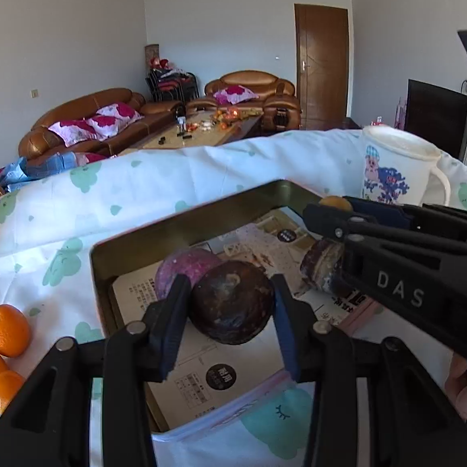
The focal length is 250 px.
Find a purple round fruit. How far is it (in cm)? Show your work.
Position in the image: (192, 262)
Endpoints: (154, 281), (216, 256)
Size in the image = √((216 − 154)² + (281 − 256)²) = 67 px
Real size ≈ 4.4 cm
Depth = focal length × real size ÷ size in the image = 250 × 4.4 ÷ 67 = 16.4 cm
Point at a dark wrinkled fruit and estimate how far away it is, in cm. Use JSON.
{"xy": [232, 300], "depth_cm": 10.1}
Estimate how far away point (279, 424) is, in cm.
10.3
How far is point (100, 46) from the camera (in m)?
2.50
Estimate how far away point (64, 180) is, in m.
0.25
